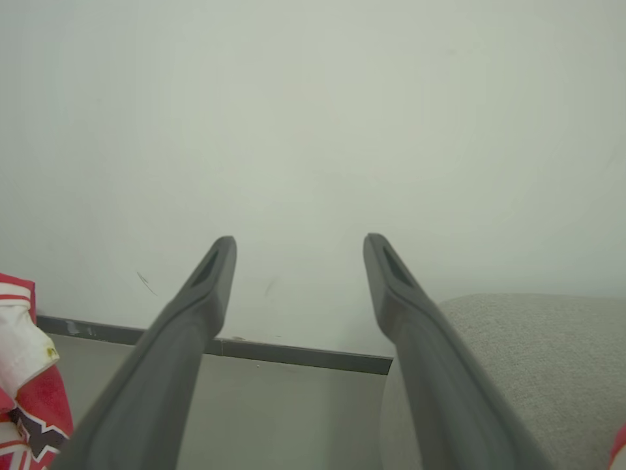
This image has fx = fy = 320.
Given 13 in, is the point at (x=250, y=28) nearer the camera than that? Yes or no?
no
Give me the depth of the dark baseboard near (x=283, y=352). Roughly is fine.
approx. 73 cm
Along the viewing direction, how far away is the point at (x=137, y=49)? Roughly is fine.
approx. 50 cm
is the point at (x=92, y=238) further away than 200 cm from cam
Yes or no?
no
